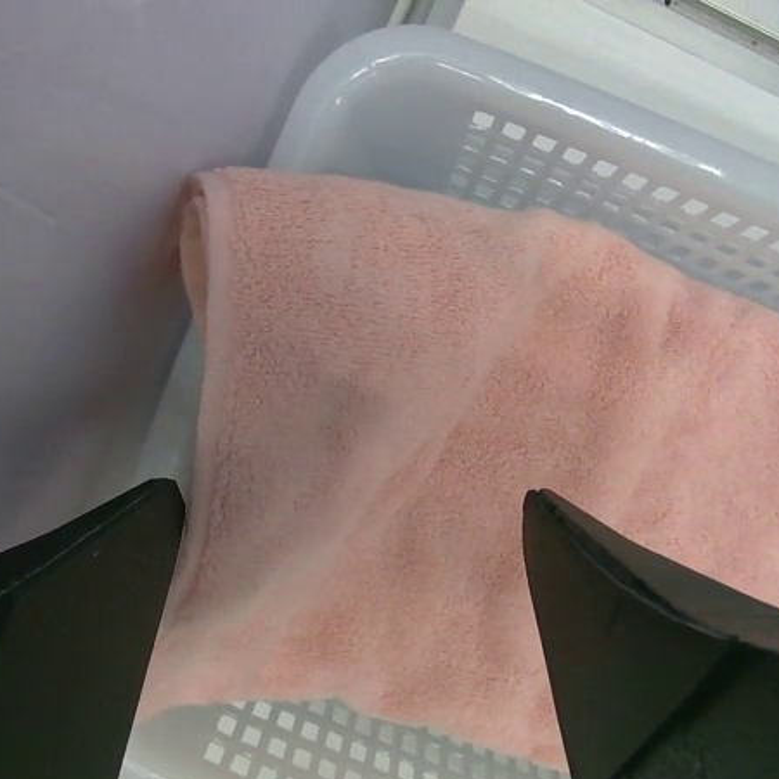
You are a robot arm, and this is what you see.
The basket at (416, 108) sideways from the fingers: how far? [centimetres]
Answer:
I'd say 1.7 centimetres right.
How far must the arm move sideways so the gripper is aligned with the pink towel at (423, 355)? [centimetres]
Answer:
Estimate: 1.8 centimetres right.
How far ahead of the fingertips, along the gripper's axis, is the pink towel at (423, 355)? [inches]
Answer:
Roughly 1.8 inches.
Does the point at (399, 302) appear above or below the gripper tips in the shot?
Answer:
In the shot, the point at (399, 302) is above the gripper tips.
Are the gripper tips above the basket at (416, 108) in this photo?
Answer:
No.
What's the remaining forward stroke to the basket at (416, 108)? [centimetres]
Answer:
Still 12.3 centimetres.
